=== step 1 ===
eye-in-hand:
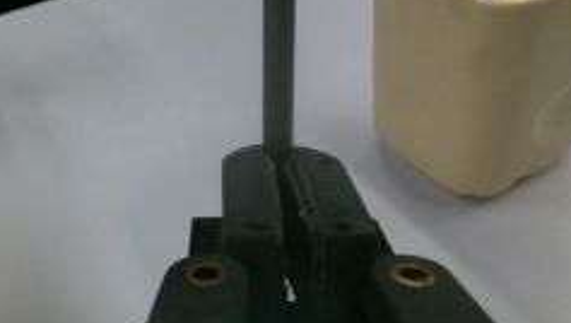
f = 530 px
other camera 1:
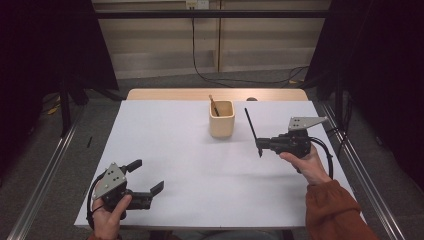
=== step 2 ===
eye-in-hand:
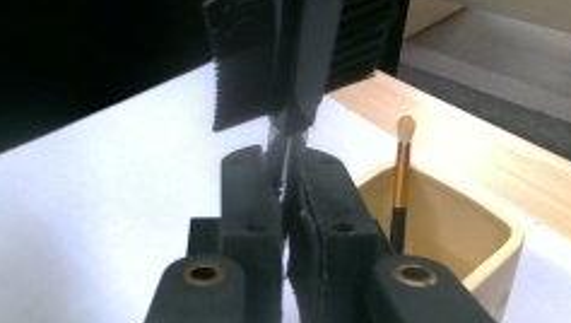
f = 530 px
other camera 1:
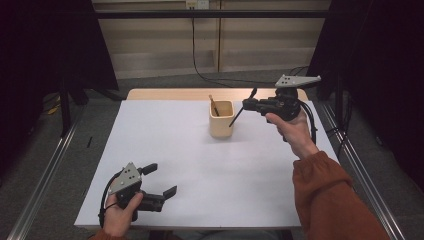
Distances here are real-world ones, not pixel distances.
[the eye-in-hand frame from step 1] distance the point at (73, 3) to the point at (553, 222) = 18.3 in.
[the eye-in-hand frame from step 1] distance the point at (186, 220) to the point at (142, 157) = 2.6 in.
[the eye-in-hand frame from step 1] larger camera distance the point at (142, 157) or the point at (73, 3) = The point at (73, 3).
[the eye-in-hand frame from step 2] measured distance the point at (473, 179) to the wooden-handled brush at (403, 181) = 8.1 in.
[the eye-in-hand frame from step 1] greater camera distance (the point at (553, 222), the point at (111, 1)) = The point at (111, 1).
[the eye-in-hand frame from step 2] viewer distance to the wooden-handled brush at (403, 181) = 11.2 in.
